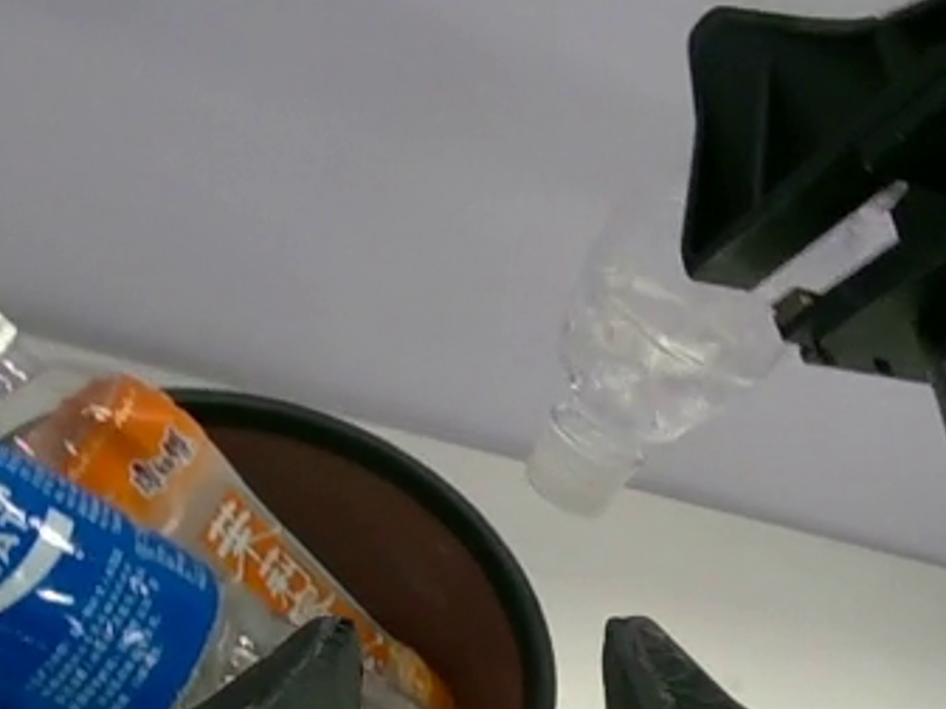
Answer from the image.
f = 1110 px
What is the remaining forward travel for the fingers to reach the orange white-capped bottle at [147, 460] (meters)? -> Around 0.124m to go.
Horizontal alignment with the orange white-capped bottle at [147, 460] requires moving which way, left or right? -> Left.
